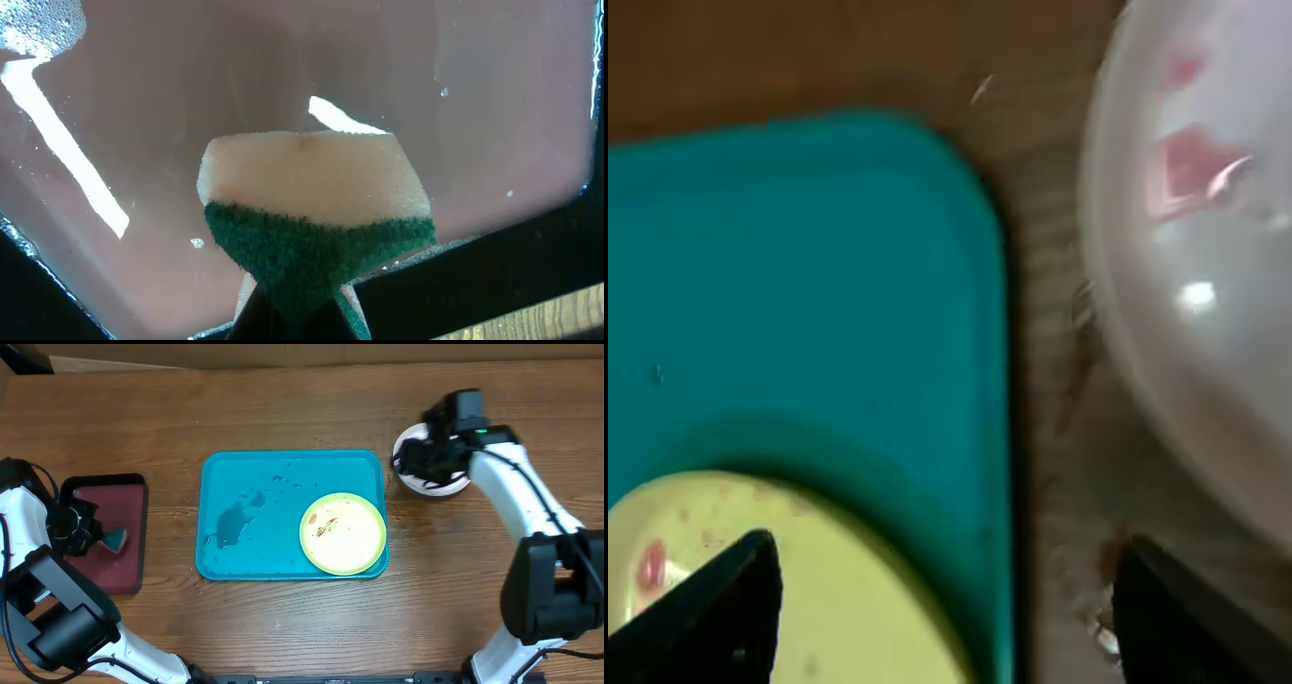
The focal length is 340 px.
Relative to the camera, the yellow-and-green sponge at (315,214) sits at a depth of 7 cm.
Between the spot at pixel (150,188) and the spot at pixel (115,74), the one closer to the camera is the spot at pixel (115,74).
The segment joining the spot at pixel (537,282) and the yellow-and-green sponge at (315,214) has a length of 13 cm.
